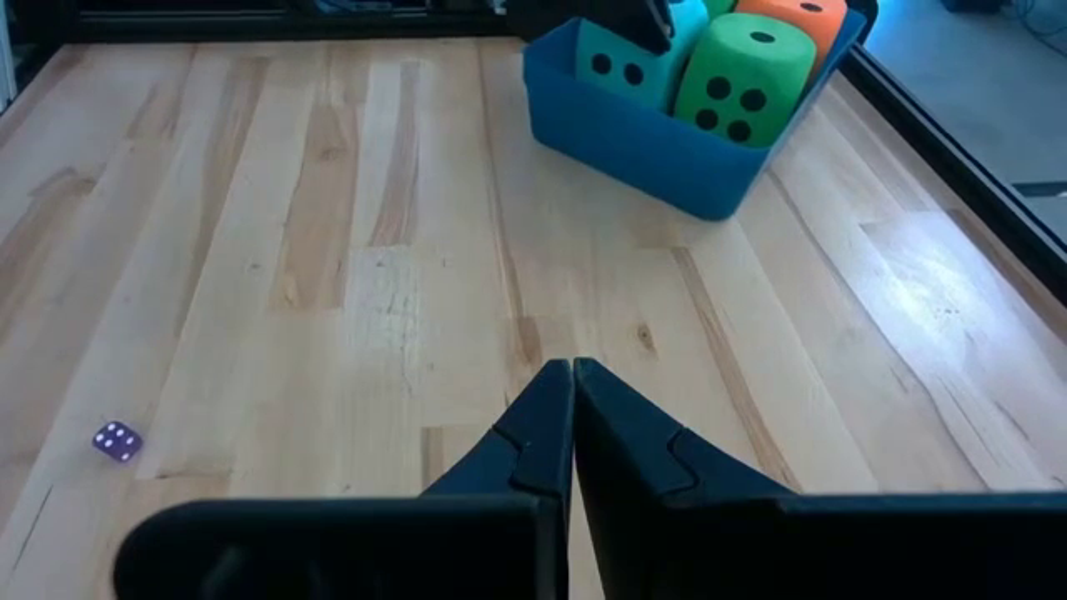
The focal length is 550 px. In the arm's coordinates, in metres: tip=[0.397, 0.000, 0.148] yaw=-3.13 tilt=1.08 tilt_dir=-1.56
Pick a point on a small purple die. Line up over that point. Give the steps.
Small purple die: at (117, 440)
Going straight down, the gripper lands at: (555, 591)
Error right in the image: about -0.200 m
Error up in the image: about 0.055 m
Image right, in the arm's axes = (cos(yaw), sin(yaw)) = (cos(-3.13), sin(-3.13)) = (-1.000, -0.012)
Image up, in the arm's axes = (-sin(yaw), cos(yaw)) = (0.012, -1.000)
Move = error right * image right + error up * image up = -0.200 * (-1.000, -0.012) + 0.055 * (0.012, -1.000) = (0.201, -0.053) m
New position = tip + move = (0.397, 0.000) + (0.201, -0.053) = (0.598, -0.053) m
Distance to move = sqrt(0.201^2 + (-0.053)^2) = 0.208 m
Lined up to begin with (within 0.02 m)? 0.208 >= 0.02, so no
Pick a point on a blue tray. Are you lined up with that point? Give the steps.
Blue tray: at (676, 160)
Going straight down, the gripper lands at: (555, 591)
Error right in the image: about 0.083 m
Error up in the image: about 0.242 m
Image right, in the arm's axes = (cos(yaw), sin(yaw)) = (cos(-3.13), sin(-3.13)) = (-1.000, -0.012)
Image up, in the arm's axes = (-sin(yaw), cos(yaw)) = (0.012, -1.000)
Move = error right * image right + error up * image up = 0.083 * (-1.000, -0.012) + 0.242 * (0.012, -1.000) = (-0.080, -0.243) m
New position = tip + move = (0.397, 0.000) + (-0.080, -0.243) = (0.317, -0.243) m
Distance to move = sqrt((-0.080)^2 + (-0.243)^2) = 0.256 m
Lined up (within 0.02 m)? 0.256 >= 0.02, so no
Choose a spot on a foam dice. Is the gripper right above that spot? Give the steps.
Foam dice: at (754, 52)
Going straight down, the gripper lands at: (555, 591)
Error right in the image: about 0.140 m
Error up in the image: about 0.308 m
Image right, in the arm's axes = (cos(yaw), sin(yaw)) = (cos(-3.13), sin(-3.13)) = (-1.000, -0.012)
Image up, in the arm's axes = (-sin(yaw), cos(yaw)) = (0.012, -1.000)
Move = error right * image right + error up * image up = 0.140 * (-1.000, -0.012) + 0.308 * (0.012, -1.000) = (-0.136, -0.310) m
New position = tip + move = (0.397, 0.000) + (-0.136, -0.310) = (0.261, -0.310) m
Distance to move = sqrt((-0.136)^2 + (-0.310)^2) = 0.339 m
Lined up (within 0.02 m)? 0.339 >= 0.02, so no
